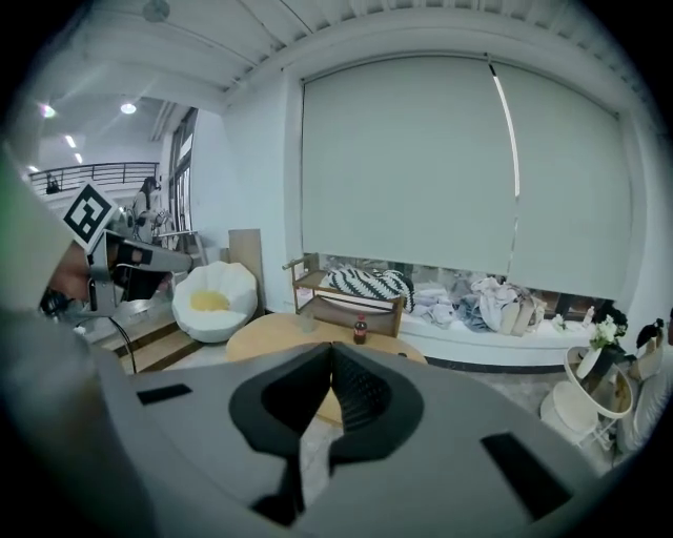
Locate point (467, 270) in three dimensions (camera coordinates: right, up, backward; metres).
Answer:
(0.957, -0.026, -0.952)

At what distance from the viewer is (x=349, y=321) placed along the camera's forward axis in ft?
3.227

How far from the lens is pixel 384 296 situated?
2.484 ft

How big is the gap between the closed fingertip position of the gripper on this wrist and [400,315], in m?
0.792

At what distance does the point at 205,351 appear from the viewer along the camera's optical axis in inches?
43.87

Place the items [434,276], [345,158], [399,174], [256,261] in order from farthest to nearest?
1. [256,261]
2. [434,276]
3. [345,158]
4. [399,174]

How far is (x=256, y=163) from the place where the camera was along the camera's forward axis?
1301 mm

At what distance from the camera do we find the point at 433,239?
1.012m

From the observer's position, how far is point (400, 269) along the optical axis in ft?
4.004

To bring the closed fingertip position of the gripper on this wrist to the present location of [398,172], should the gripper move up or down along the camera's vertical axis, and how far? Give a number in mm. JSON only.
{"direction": "up", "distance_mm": 728}

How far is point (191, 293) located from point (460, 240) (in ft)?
7.867

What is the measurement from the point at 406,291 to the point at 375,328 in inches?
11.50

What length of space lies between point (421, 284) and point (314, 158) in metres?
1.464

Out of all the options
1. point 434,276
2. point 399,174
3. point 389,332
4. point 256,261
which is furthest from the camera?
point 256,261

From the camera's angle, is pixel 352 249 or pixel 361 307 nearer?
pixel 361 307

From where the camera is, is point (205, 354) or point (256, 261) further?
point (256, 261)

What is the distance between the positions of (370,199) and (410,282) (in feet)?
2.229

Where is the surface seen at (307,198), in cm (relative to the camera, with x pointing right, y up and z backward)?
(-24.3, 63.1, -138.3)

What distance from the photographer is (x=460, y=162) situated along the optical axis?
0.793 m

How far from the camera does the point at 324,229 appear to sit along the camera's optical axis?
1.382m

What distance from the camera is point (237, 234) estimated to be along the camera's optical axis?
5.449 ft

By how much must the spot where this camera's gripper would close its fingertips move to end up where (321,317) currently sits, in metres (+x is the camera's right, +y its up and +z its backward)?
(-0.077, -0.279, -0.904)

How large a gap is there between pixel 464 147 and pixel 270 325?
68.18 inches

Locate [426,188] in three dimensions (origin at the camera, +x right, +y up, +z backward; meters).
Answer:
(0.637, 0.542, -0.948)

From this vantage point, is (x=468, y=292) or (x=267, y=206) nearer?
(x=468, y=292)

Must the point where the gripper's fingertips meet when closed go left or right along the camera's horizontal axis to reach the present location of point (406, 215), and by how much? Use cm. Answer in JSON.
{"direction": "right", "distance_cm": 52.5}

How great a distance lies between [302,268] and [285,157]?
3.295 feet
